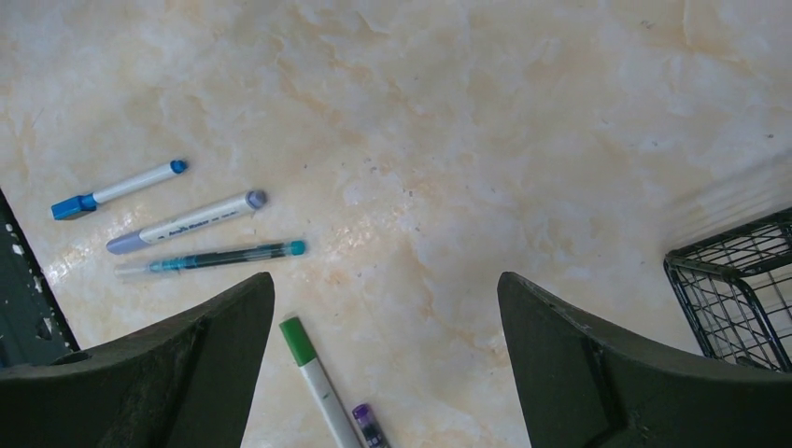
[request] If you subtract the horizontal image position of the blue marker near column 117, row 189 from that of the purple pen near column 369, row 425, measured from the left edge, is the result positive?
[reply] yes
[request] Which is safer from a crop that removes the top part of the photo, the green marker near column 313, row 369 or the blue marker near column 117, row 189?
[reply] the green marker
[request] If the image's left-right axis were reversed, which side of the purple pen near column 369, row 425 would the blue marker near column 117, row 189 be on: left or right?
[reply] right
[request] Suppose you stand behind the camera facing the same way. Which shoulder, right or left, is the teal pen near column 210, row 258 closer to?
[reply] left
[request] Would packing the grey marker near column 187, row 222 away shrink the tally of items left of the gripper in the camera's view?
[reply] yes
[request] Quick one, camera's view: which side of the green marker near column 313, row 369 is closer to the gripper, left or right?
[reply] right
